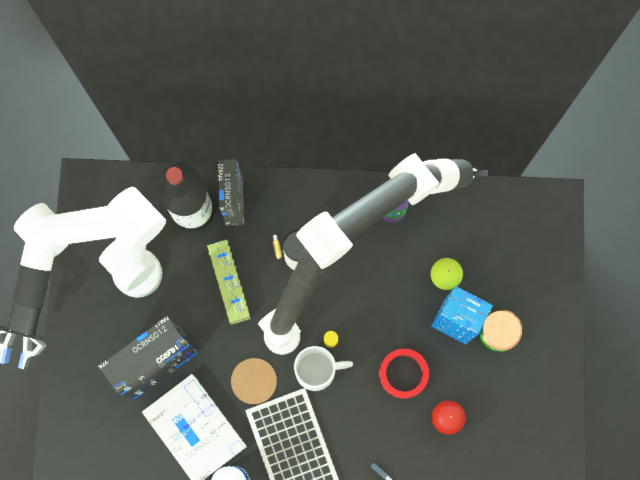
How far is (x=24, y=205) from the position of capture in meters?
3.199

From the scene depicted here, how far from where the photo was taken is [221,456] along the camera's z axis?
2.182 m

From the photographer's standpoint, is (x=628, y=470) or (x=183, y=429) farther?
(x=628, y=470)

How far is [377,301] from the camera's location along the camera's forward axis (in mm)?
2279

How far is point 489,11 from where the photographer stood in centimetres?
203.2

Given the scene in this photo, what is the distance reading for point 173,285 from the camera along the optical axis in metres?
2.286

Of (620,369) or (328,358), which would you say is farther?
(620,369)

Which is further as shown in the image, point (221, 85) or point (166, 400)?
point (221, 85)

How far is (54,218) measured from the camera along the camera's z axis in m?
2.051

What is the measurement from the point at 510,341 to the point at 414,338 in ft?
0.647

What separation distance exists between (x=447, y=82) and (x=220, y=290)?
693 millimetres

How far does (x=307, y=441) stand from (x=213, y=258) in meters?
0.423

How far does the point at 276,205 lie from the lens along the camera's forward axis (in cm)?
232.0

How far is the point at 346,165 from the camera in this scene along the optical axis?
3.147 metres

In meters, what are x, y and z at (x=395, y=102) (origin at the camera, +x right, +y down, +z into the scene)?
(0.179, -0.326, 2.573)

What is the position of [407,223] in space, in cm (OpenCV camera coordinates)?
(18.6, -3.5, 231.2)

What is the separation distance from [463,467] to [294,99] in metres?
0.948
